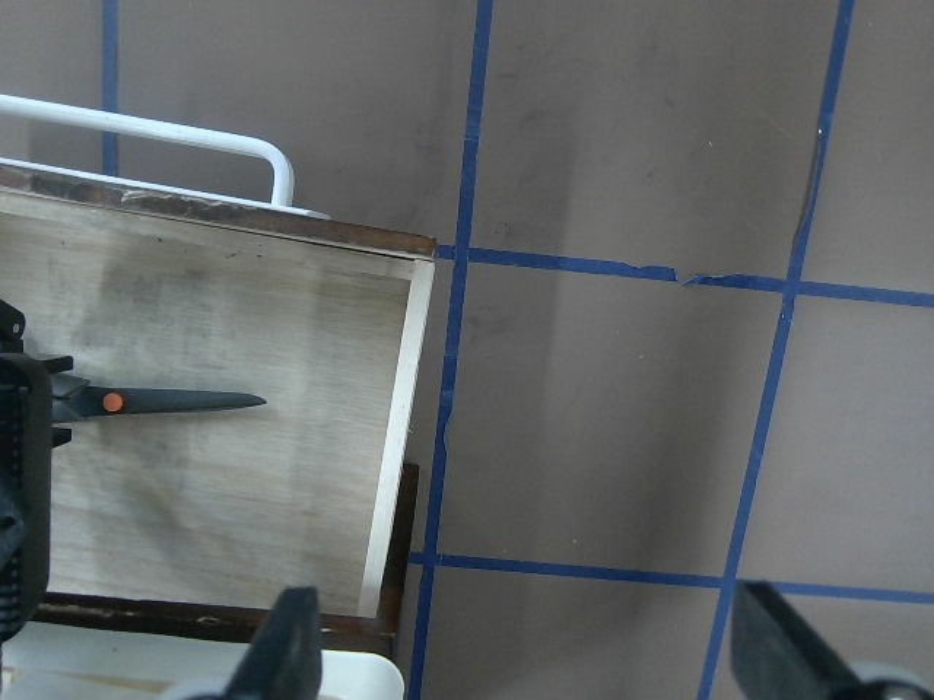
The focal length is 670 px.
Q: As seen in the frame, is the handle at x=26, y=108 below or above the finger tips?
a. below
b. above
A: b. above
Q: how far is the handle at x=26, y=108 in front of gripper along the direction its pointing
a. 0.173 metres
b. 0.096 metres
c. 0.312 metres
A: a. 0.173 metres
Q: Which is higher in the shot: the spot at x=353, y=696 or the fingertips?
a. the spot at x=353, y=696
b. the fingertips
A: b. the fingertips
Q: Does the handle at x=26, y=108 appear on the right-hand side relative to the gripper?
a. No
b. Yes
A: a. No
